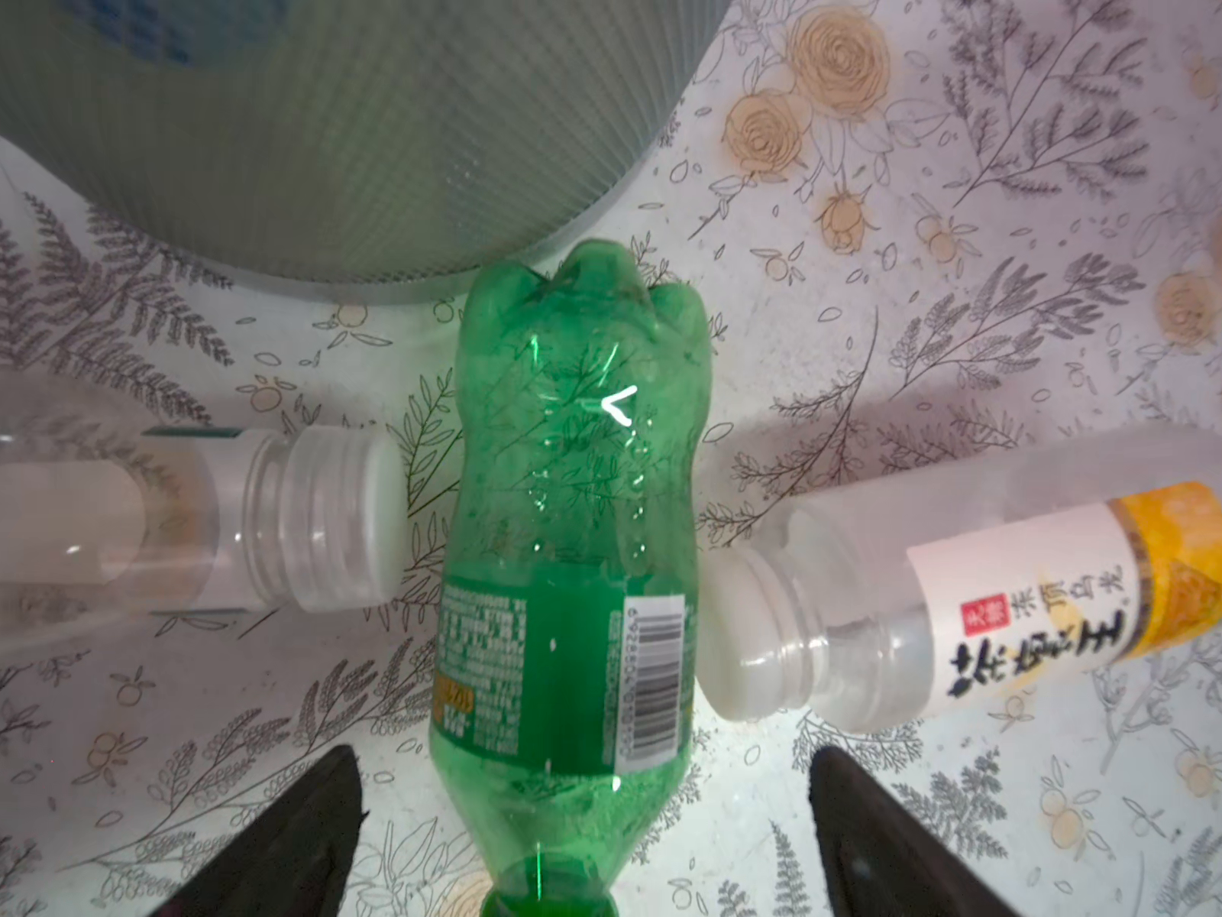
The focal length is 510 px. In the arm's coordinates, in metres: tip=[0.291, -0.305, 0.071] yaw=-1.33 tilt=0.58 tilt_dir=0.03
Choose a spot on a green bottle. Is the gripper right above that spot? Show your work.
Green bottle: pixel (566, 491)
Where the gripper would land: (584, 775)
Gap right in the image ~ -0.003 m
Gap up in the image ~ 0.050 m
Image right, in the arm's axes = (cos(yaw), sin(yaw)) = (cos(-1.33), sin(-1.33)) = (0.238, -0.971)
Image up, in the arm's axes = (-sin(yaw), cos(yaw)) = (0.971, 0.238)
Move = gap right * image right + gap up * image up = -0.003 * (0.238, -0.971) + 0.050 * (0.971, 0.238) = (0.048, 0.015) m
New position = tip + move = (0.291, -0.305) + (0.048, 0.015) = (0.339, -0.290) m
Distance to move = sqrt(0.048**2 + 0.015**2) = 0.050 m
Lined up (within 0.02 m)? 0.050 >= 0.02, so no
